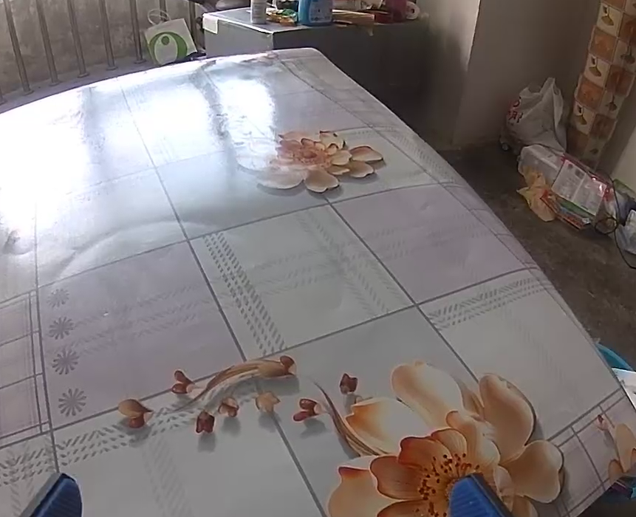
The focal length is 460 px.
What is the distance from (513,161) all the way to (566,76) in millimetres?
447

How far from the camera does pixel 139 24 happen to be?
1960 mm

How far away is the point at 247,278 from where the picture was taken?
10.02 inches

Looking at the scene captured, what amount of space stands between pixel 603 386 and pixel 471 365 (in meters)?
0.089

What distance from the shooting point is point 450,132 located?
1442 mm

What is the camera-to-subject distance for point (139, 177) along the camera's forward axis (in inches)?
12.96

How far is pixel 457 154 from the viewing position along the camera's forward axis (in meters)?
1.433

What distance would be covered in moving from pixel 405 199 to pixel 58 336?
247mm

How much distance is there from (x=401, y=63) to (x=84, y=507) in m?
1.383

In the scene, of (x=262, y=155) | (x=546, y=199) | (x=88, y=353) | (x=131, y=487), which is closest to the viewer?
(x=131, y=487)

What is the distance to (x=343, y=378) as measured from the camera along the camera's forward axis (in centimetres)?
20.9

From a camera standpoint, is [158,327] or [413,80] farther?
[413,80]

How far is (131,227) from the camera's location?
0.283 meters

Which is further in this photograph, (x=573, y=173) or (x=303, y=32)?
(x=573, y=173)

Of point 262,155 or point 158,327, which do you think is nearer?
point 158,327

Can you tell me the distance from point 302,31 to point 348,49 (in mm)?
154

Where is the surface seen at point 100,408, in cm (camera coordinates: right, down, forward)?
(-10.0, 6.6, 18.4)

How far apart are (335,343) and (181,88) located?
0.368 metres

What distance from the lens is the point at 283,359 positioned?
214 mm

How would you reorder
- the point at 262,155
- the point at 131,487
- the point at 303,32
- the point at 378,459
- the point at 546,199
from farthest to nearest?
the point at 546,199
the point at 303,32
the point at 262,155
the point at 378,459
the point at 131,487

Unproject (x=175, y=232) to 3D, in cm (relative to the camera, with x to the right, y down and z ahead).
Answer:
(-9.0, -1.9, 28.2)

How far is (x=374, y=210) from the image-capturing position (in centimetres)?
31.4

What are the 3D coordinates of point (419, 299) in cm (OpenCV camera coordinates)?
(5.8, 2.2, 25.3)
